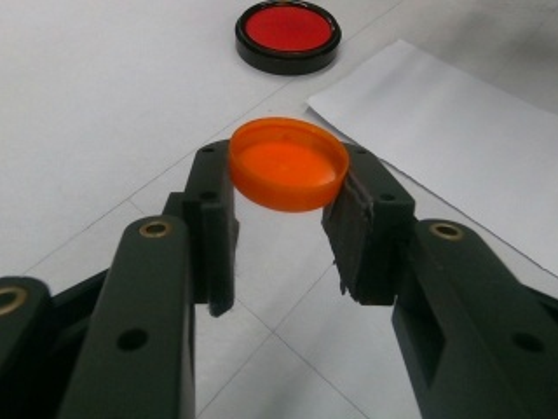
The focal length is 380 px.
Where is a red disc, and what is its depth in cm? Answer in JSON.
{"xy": [286, 28], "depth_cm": 24.6}
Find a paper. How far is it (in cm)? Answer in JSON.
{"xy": [510, 161], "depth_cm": 20.0}
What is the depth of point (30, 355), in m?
0.052
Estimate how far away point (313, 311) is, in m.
0.152
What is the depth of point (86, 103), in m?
0.218
